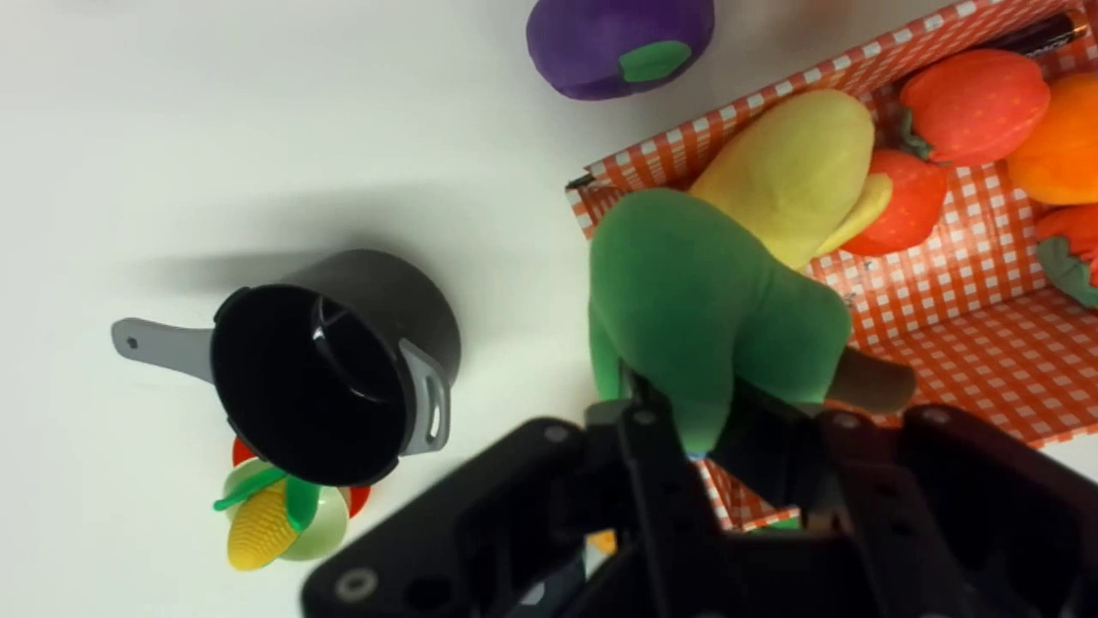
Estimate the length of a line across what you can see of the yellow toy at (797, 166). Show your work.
Actual size ≈ 5.2 cm
Edges: (746, 126), (852, 210)
Size in pixels = sqrt((852 - 746)^2 + (210 - 126)^2) = 135 px
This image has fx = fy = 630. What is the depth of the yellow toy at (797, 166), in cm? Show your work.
Distance from the camera = focal length * actual size / size in pixels = 630 * 5.2 / 135 = 24.3 cm
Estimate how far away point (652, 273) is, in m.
0.149
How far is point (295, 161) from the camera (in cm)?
36.9
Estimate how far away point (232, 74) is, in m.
0.358
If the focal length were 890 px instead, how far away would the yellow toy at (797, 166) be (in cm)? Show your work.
Distance from the camera = focal length * actual size / size in pixels = 890 * 5.2 / 135 = 34.3 cm
